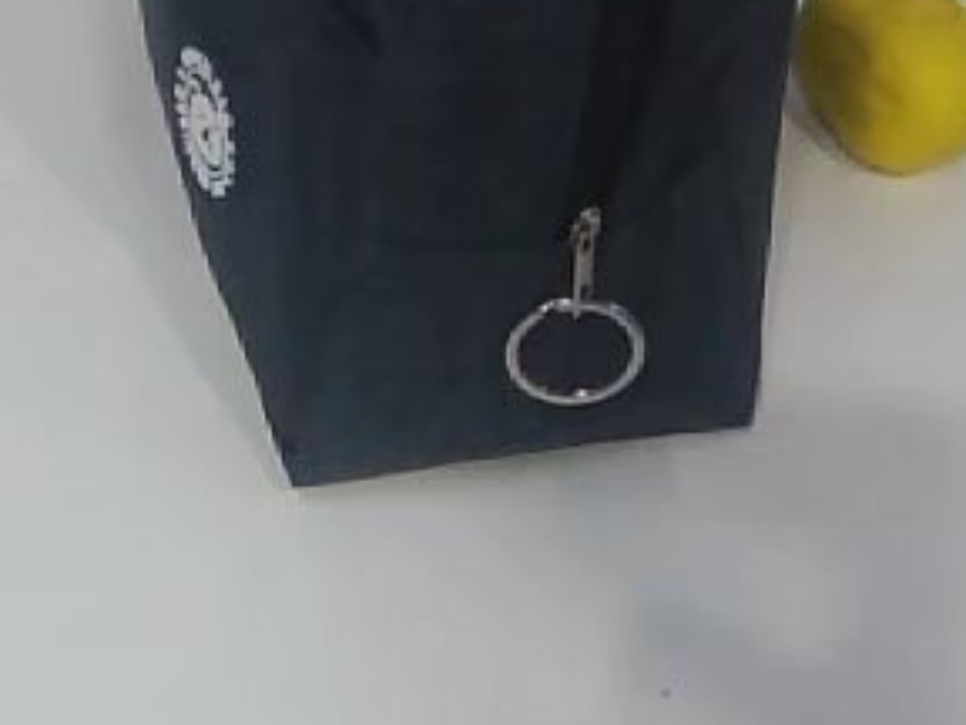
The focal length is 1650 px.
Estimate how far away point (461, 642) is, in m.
0.35
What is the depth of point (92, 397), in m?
0.39
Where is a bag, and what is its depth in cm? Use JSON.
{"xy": [467, 31], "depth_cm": 28.7}
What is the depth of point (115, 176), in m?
0.44
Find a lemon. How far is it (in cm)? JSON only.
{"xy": [893, 58], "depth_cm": 43.2}
